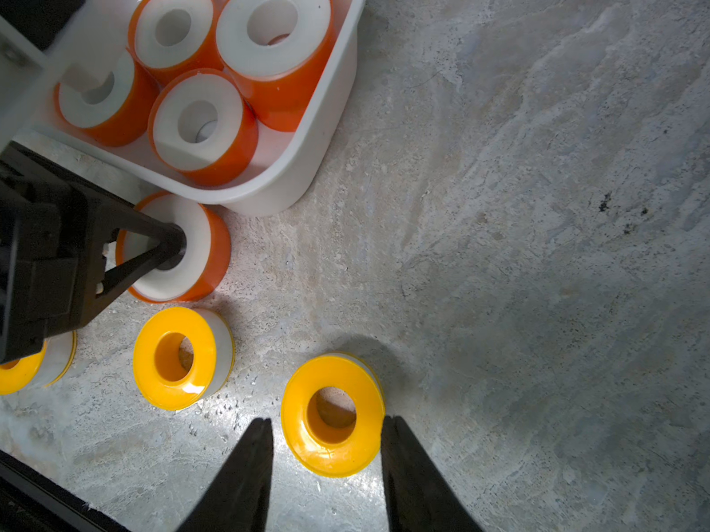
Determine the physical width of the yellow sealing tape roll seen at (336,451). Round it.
0.06 metres
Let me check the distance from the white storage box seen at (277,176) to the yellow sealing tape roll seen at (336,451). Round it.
0.14 metres
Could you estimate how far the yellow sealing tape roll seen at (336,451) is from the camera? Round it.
0.16 metres
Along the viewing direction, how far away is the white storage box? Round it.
0.14 metres
